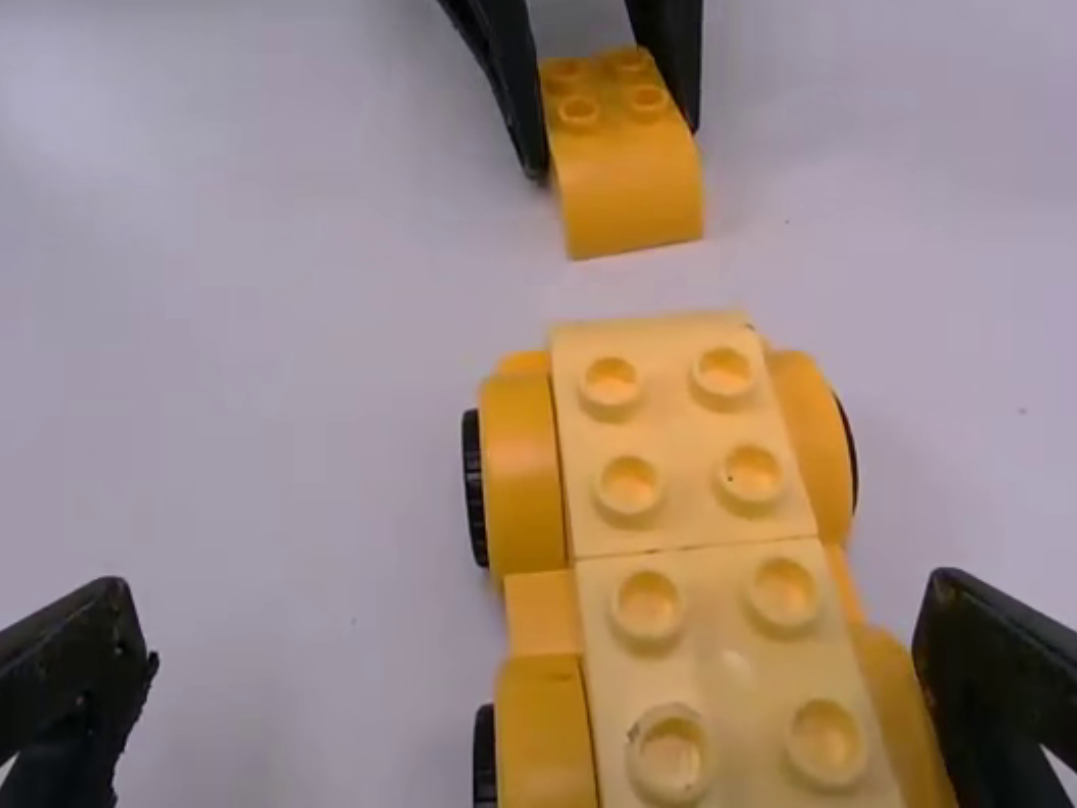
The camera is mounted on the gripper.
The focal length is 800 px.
1. Someone says the dark wheel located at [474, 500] is farther from the camera than the yellow block located at [625, 154]. Are they right?
no
2. Of the yellow block located at [625, 154] and the dark wheel, is the yellow block located at [625, 154] the one that isn't nearer the camera?
yes
3. If objects in the photo were listed from top to bottom, which of the dark wheel or the yellow block located at [625, 154] would come later?
the dark wheel
